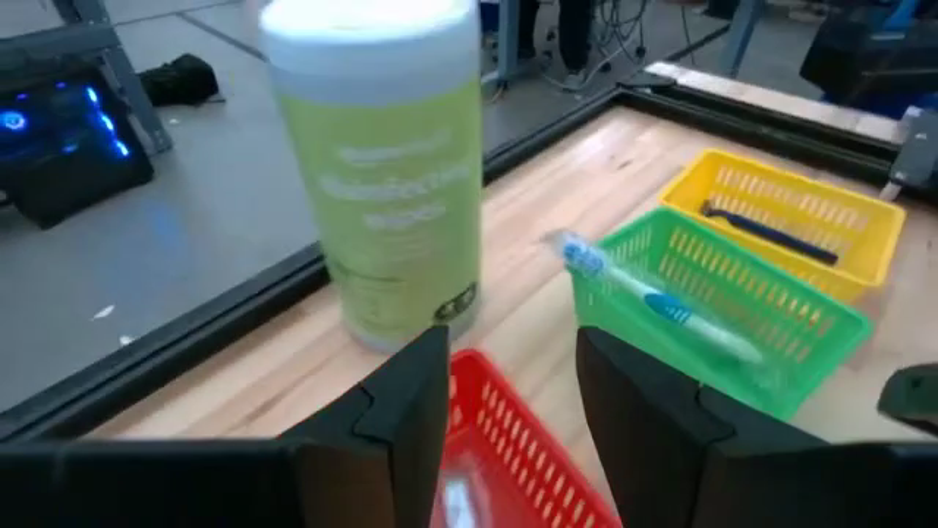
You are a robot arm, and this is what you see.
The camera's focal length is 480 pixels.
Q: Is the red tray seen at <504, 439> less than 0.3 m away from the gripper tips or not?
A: yes
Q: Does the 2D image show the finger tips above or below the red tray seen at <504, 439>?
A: The finger tips appear above the red tray seen at <504, 439> in the 2D image.
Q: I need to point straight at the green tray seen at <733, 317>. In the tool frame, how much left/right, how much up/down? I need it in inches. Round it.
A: You'd move 7 in right and 4 in down.
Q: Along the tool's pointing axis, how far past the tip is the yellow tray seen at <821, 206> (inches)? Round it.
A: Looks like 12 in.
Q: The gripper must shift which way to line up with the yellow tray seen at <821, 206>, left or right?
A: Easy: right.
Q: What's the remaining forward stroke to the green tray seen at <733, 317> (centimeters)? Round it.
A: Approximately 22 cm.
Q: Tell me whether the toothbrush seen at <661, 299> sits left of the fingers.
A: no
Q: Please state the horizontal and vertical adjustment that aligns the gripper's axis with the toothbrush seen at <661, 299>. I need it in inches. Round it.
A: It's 4 in right and 3 in down.
